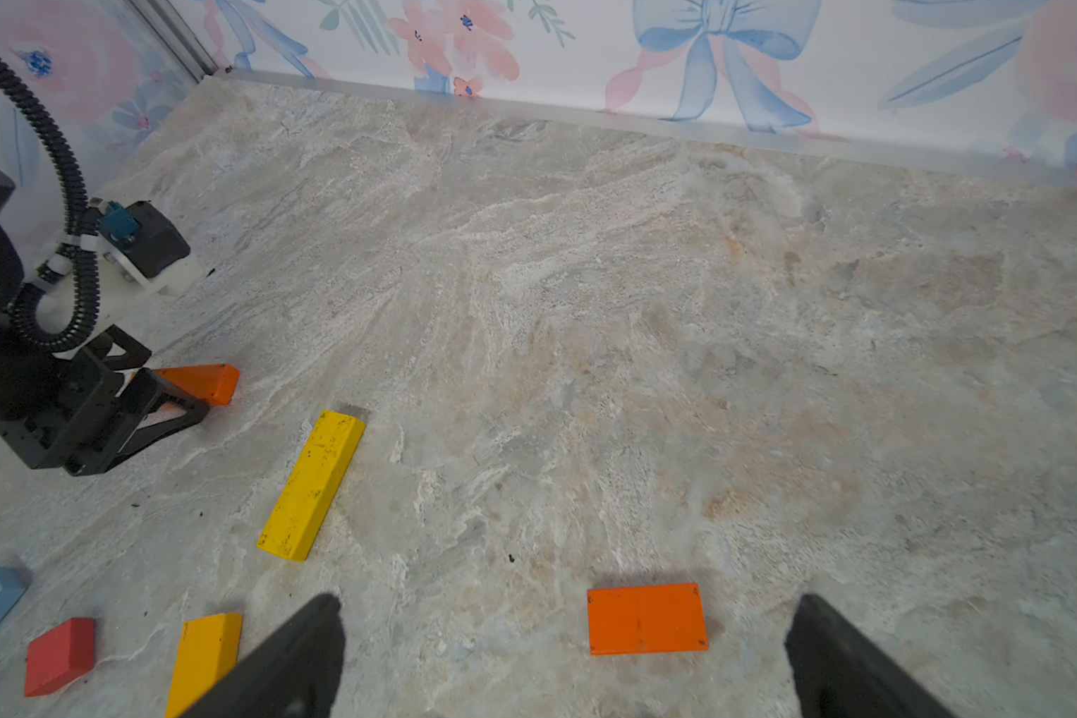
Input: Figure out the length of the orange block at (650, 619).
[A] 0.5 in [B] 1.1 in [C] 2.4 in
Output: C
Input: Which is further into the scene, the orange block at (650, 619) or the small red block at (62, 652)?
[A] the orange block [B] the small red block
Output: B
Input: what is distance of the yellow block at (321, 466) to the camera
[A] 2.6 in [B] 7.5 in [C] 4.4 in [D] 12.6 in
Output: D
